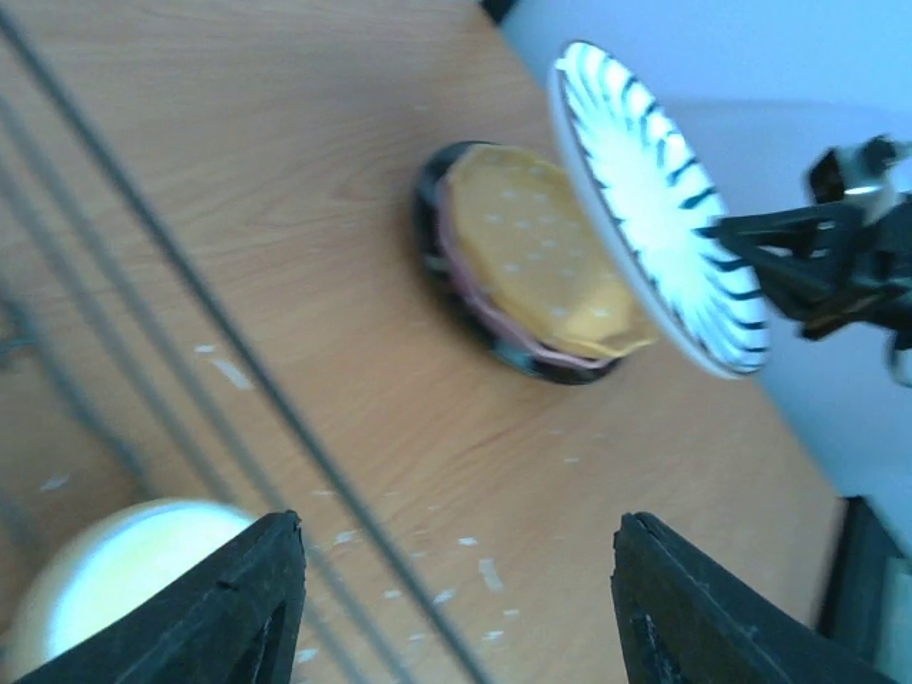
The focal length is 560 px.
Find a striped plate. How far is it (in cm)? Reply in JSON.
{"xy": [650, 200], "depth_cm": 32.4}
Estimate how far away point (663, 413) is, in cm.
49.7
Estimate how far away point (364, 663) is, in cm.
27.2
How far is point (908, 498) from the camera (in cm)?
60.8
